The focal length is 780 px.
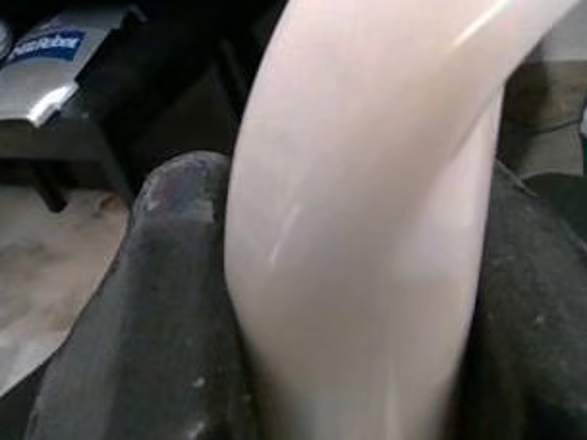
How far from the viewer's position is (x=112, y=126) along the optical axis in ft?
3.279

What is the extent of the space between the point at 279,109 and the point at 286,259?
11 mm

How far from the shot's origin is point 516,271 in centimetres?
6.7

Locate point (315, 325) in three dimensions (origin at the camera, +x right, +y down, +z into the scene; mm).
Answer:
(2, 8, 61)

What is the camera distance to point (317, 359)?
6.3 centimetres

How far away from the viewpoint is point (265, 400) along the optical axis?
0.067 m

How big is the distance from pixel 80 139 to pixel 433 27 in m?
0.984

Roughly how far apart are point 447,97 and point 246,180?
0.057 ft

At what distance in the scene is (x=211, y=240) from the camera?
7.0 centimetres

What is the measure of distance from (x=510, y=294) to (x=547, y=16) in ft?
0.081

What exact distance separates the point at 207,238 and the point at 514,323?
0.088 ft

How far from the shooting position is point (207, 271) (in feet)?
0.219

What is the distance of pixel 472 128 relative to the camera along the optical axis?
62 millimetres

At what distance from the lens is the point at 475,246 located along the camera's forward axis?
0.063 m

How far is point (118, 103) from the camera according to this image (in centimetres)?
100.1

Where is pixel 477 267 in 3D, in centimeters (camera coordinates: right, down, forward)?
(1.5, 0.4, 6.4)

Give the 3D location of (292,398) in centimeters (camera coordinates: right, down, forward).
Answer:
(0.0, 1.5, 6.6)
